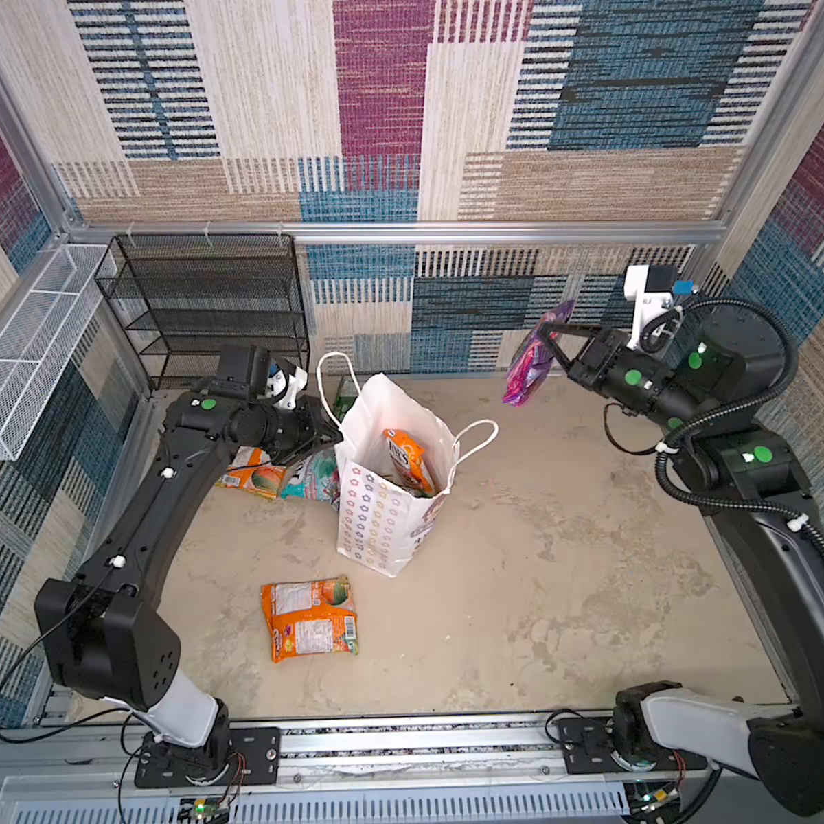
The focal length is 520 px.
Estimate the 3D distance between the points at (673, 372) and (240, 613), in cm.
73.8
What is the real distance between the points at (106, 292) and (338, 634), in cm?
69.7
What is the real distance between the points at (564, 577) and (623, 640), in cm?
13.0
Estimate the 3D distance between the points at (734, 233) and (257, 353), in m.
0.92
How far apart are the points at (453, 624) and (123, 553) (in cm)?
58.4
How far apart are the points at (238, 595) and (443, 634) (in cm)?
35.6
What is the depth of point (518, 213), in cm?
97.9
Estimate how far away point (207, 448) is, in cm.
53.5
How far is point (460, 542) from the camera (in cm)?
97.8
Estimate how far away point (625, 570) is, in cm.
93.7
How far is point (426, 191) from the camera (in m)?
0.94
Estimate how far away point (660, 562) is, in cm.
94.9
